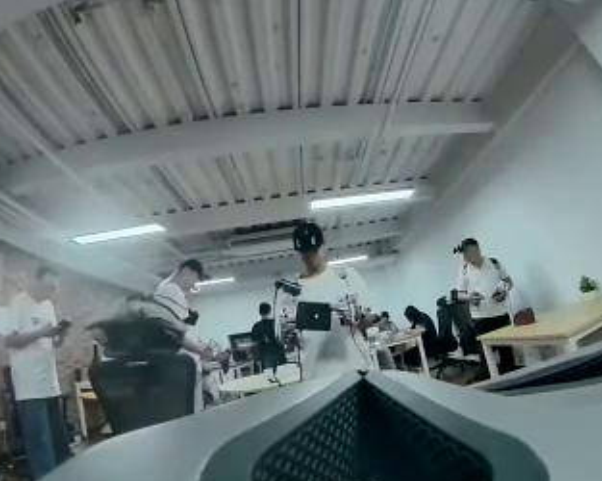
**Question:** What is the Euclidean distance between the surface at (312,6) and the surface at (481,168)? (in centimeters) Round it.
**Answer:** 252 cm

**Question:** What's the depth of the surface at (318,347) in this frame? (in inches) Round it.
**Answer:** 53 in

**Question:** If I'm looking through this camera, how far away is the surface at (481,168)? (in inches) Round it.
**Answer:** 113 in

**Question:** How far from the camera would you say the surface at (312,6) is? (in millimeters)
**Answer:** 1577 mm

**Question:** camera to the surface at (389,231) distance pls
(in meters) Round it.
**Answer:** 4.78 m

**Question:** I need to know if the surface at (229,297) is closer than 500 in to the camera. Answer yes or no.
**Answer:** Yes

